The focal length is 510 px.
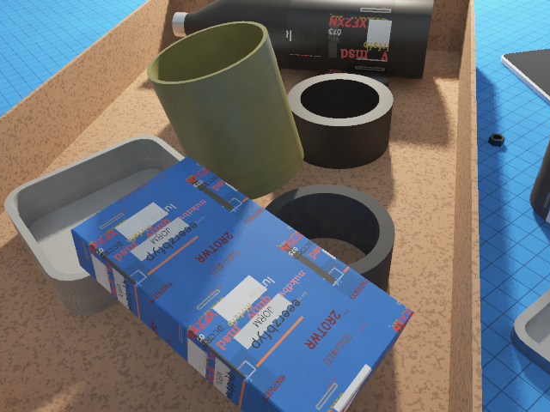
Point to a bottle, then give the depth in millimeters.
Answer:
(330, 32), 566 millimeters

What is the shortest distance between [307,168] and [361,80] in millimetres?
111

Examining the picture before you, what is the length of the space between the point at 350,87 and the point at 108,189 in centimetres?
26.0

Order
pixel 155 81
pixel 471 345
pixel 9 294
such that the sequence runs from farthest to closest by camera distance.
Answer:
pixel 9 294 → pixel 155 81 → pixel 471 345

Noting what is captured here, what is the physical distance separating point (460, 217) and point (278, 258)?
17.1 centimetres

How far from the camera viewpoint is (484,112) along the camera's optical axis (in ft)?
1.816

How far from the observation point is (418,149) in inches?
19.84

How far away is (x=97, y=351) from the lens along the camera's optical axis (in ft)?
1.144

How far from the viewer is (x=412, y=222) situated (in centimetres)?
42.7

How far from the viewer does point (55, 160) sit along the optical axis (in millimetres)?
525

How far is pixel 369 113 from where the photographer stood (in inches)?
18.46

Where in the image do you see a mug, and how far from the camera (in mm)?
[230,106], 335 mm

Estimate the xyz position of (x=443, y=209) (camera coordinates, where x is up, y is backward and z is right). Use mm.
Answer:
(-3, -437, 144)

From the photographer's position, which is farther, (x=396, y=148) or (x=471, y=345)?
(x=396, y=148)

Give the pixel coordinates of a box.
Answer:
(241,293)

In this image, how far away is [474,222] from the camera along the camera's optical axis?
1.051 feet

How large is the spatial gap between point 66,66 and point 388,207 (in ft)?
1.157

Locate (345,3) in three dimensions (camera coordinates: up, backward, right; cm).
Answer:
(22.4, -56.7, 7.8)

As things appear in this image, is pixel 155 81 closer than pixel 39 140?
Yes

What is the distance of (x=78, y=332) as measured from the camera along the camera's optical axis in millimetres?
361
